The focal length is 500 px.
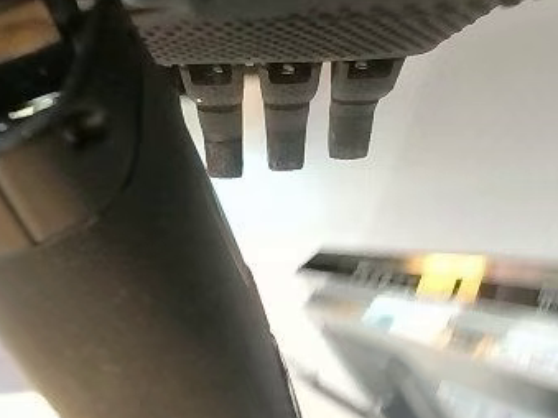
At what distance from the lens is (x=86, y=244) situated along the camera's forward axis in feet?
0.187

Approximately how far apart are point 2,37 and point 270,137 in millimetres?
121

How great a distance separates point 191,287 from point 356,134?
0.113 meters

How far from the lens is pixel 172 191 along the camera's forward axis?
0.064 m

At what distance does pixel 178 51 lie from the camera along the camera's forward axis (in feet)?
0.275

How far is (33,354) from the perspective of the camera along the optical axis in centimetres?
6.5

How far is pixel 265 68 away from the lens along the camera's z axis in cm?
12.3

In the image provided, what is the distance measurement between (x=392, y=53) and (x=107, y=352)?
0.065 m

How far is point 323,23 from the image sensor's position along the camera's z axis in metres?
0.074

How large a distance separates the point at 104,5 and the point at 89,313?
0.036 meters

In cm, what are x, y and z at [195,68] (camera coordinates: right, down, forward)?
(-1.9, -3.1, 11.2)

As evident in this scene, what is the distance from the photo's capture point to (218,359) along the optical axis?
0.236ft

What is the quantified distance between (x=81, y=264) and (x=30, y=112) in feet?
0.059

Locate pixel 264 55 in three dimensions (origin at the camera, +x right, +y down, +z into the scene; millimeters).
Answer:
(-3, -25, 87)

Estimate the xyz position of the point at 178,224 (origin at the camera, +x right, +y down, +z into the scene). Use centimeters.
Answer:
(-1.3, 0.2, 6.5)

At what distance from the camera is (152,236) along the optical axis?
0.061 m

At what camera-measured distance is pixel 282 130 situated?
16.5cm
